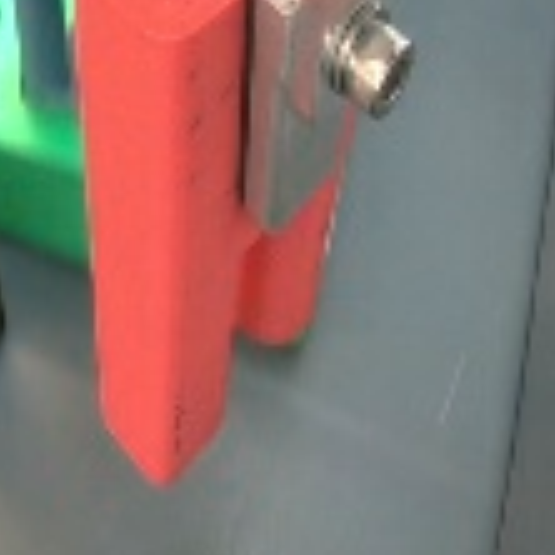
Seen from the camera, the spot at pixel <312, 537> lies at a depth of 304 millimeters.
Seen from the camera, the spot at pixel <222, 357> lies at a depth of 174 millimeters.
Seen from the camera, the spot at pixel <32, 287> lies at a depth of 332 millimeters.
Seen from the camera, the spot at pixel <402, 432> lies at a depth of 330 millimeters.
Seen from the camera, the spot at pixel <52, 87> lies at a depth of 304 millimeters.
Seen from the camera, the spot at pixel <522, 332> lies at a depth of 360 millimeters.
